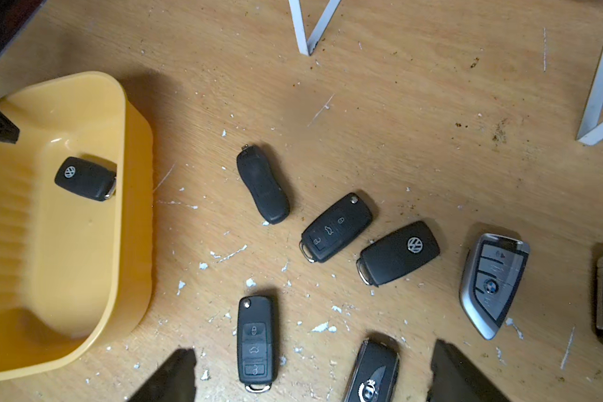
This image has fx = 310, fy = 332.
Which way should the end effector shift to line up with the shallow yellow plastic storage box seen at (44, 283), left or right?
left

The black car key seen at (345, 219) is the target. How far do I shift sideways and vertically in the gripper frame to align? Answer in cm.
3.3 cm right / 6.1 cm down

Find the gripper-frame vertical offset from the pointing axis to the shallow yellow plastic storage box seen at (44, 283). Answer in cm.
14.0 cm down

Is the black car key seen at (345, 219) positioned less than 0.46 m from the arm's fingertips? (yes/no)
yes

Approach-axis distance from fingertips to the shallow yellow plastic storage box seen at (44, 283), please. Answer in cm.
18.0 cm

